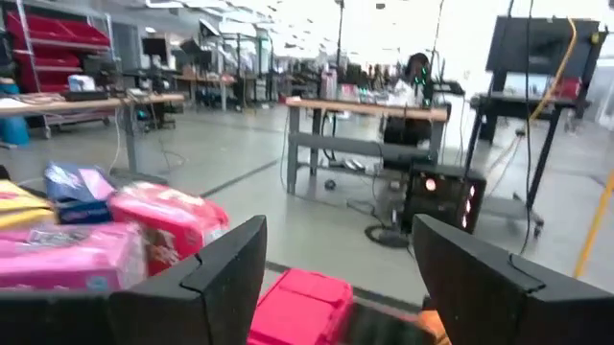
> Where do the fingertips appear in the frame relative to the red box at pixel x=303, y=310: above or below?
above
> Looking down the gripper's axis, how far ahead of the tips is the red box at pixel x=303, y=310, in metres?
0.032
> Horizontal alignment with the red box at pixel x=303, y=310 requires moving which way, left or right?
left
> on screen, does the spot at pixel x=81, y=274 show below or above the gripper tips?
below
